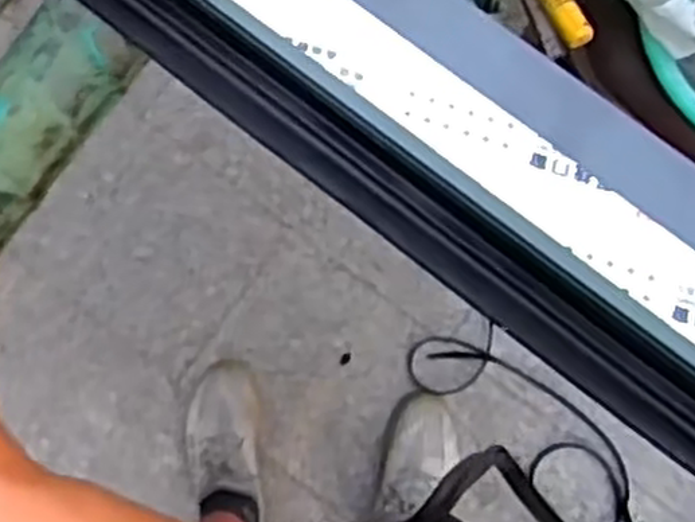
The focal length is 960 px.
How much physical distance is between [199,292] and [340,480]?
1.133 ft

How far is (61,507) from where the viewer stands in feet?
1.05

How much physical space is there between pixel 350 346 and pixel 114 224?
0.40 meters

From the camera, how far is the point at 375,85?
307mm

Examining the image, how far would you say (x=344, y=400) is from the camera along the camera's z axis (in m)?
1.44

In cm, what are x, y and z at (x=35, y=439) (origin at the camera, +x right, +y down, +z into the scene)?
(-46.4, 26.2, 144.6)

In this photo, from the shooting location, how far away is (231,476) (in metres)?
1.36

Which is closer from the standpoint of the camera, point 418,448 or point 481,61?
point 481,61

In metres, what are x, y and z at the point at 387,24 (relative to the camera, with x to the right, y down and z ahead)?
(0.013, -0.077, 0.310)

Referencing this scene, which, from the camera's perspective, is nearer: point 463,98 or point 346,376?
point 463,98

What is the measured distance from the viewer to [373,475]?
4.689ft

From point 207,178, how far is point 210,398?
33.1 cm

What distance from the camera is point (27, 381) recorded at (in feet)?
4.76

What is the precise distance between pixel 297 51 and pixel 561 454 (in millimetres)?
1210

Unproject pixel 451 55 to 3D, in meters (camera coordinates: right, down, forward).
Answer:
(0.033, -0.067, 0.309)

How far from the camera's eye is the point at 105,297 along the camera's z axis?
145.8 centimetres

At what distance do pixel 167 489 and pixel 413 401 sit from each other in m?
0.39

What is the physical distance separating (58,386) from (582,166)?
4.179 feet

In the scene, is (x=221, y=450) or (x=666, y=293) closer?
(x=666, y=293)

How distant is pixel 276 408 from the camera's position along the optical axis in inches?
56.55

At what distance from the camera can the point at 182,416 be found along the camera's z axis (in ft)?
4.78
